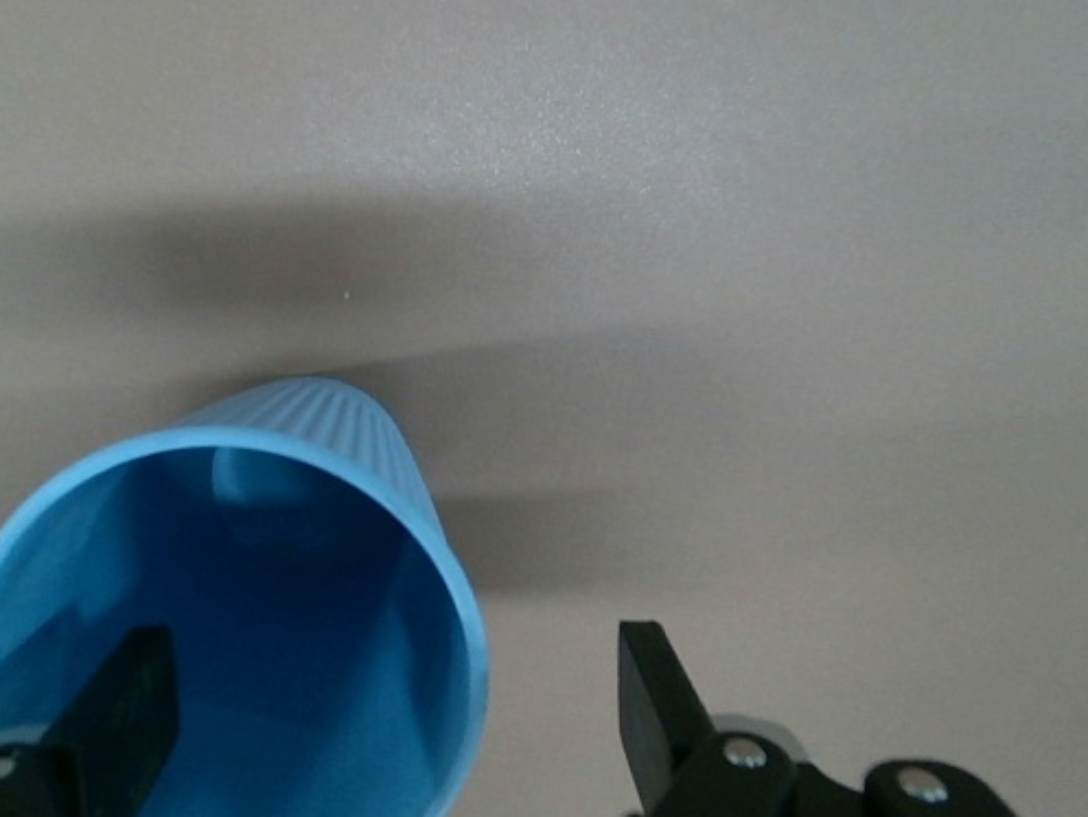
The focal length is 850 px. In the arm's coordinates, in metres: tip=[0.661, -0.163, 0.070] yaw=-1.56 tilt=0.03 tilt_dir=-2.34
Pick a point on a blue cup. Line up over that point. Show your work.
Blue cup: at (268, 526)
Where the gripper would land: (404, 515)
Error right in the image ≈ -0.038 m
Error up in the image ≈ -0.003 m
Image right, in the arm's axes = (cos(yaw), sin(yaw)) = (cos(-1.56), sin(-1.56)) = (0.011, -1.000)
Image up, in the arm's axes = (-sin(yaw), cos(yaw)) = (1.000, 0.011)
Move = error right × image right + error up × image up = -0.038 × (0.011, -1.000) + (-0.003) × (1.000, 0.011) = (-0.003, 0.038) m
Goal = tip + move = (0.661, -0.163) + (-0.003, 0.038) = (0.658, -0.125) m
Distance to move = √((-0.003)² + 0.038²) = 0.038 m
Lined up before the move (within 0.02 m)? 0.038 ≥ 0.02, so no
